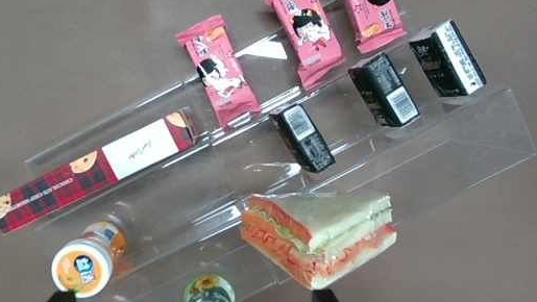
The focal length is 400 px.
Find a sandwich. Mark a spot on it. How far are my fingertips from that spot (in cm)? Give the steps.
Where the fingertips would meet: pixel (198, 293), depth ≈ 15.5 cm
Sandwich: pixel (319, 235), depth ≈ 29.6 cm
Forward = object depth - fingertip depth = 29.6 - 15.5 = 14.1 cm
Right of the fingertips ≈ 8.1 cm
Down from the fingertips ≈ 0.6 cm
Straight-line distance = √(forward² + right² + down²) = √(14.1² + 8.1² + 0.6²) = 16.3 cm
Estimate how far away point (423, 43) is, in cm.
40.9
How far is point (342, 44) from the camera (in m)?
0.515
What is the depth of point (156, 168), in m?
0.539
